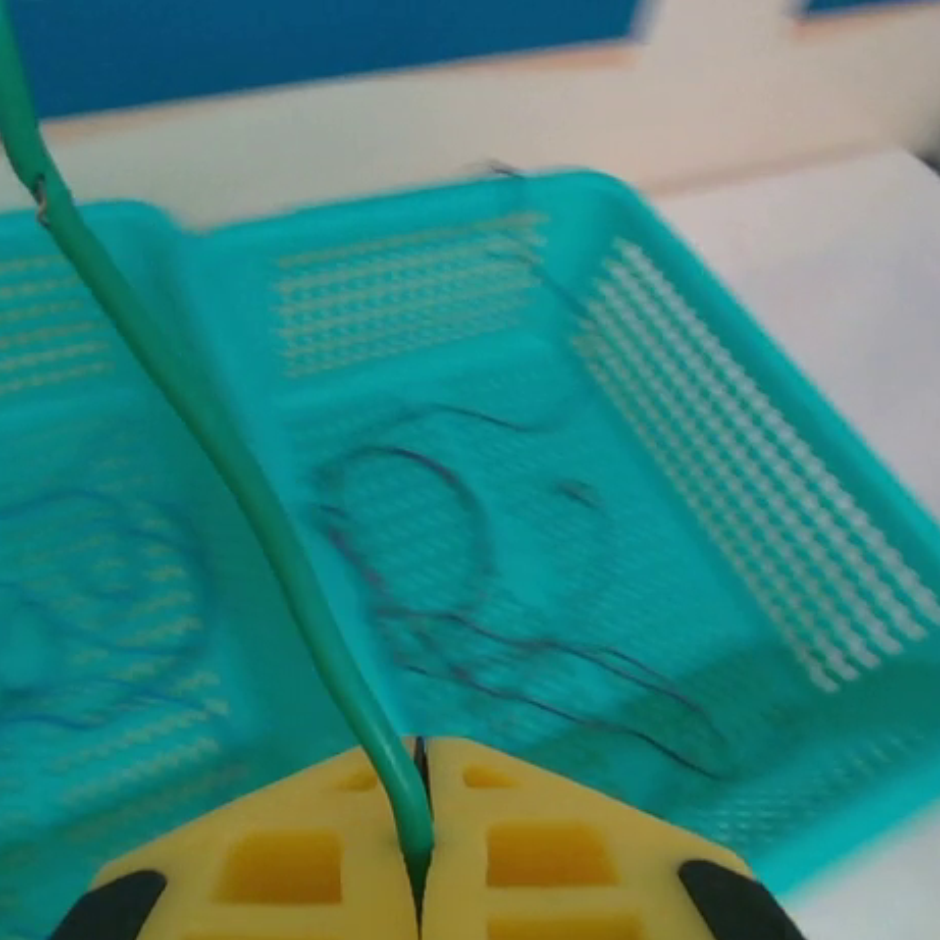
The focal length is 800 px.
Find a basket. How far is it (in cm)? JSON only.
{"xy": [616, 559], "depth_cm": 42.9}
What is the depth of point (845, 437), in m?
0.365
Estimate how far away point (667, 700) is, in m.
0.387
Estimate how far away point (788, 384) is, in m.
0.382
